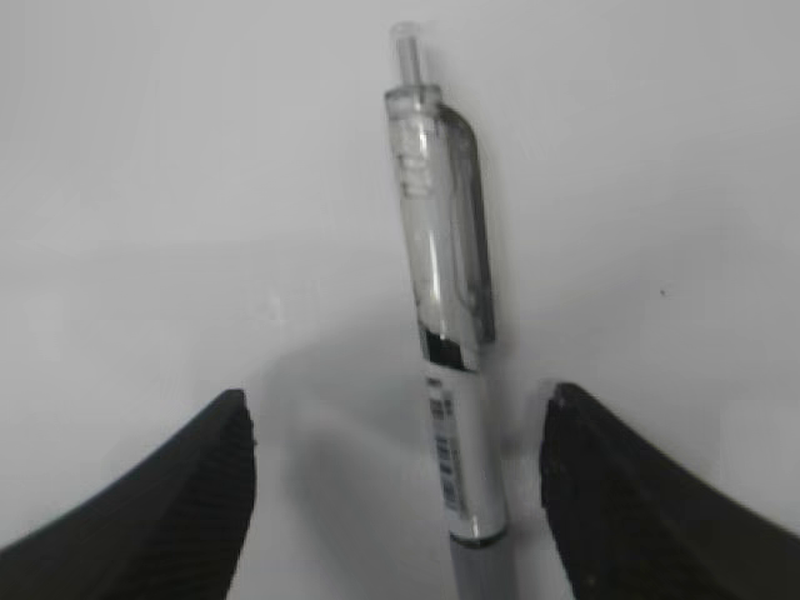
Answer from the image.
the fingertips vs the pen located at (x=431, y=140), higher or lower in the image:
lower
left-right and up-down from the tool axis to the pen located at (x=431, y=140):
right: 0.7 cm, up: 4.9 cm
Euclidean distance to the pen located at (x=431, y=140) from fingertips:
5.2 cm
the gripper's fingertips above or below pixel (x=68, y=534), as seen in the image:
above
